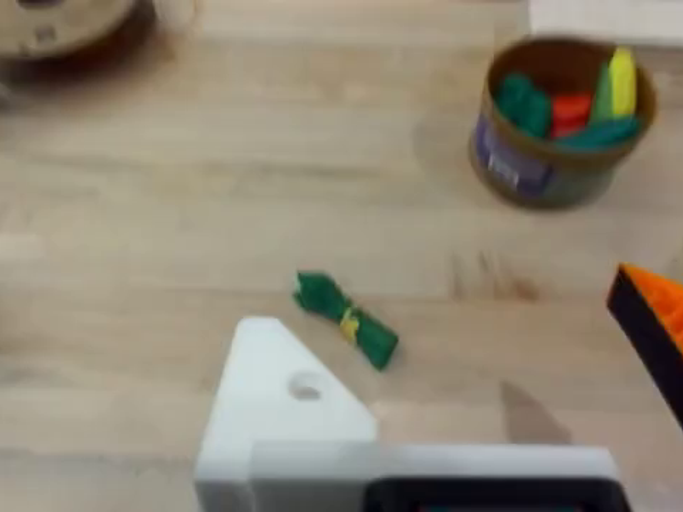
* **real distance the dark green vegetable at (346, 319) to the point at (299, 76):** 0.295 meters
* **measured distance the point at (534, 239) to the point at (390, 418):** 0.204 meters
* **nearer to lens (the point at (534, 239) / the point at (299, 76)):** the point at (534, 239)
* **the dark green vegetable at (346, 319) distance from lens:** 0.407 meters
